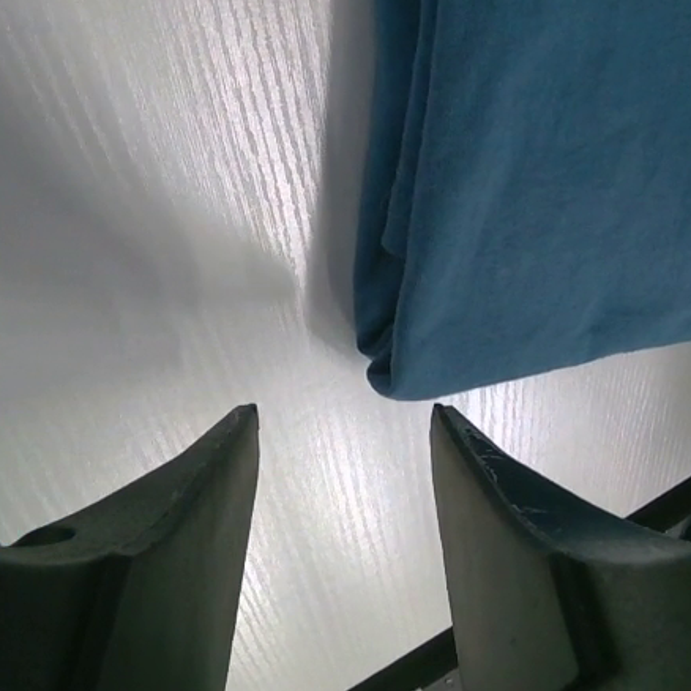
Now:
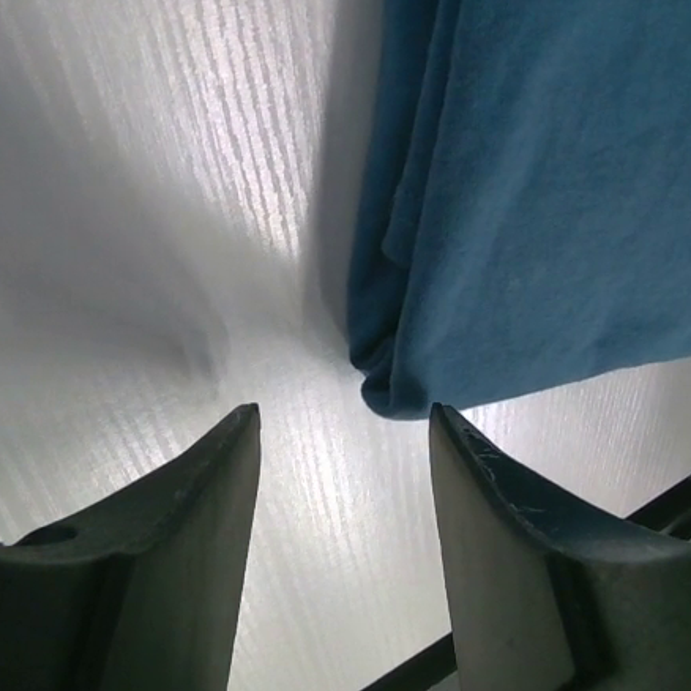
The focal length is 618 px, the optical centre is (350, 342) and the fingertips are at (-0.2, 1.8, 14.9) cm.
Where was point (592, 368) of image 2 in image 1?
[588, 353]
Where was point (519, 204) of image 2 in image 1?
[502, 199]
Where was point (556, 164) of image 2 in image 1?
[535, 162]
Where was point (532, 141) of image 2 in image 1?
[509, 142]
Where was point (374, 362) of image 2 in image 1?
[379, 348]
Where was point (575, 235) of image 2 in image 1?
[558, 227]
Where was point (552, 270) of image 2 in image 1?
[539, 260]
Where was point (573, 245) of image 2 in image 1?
[557, 236]
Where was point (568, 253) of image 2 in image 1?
[553, 243]
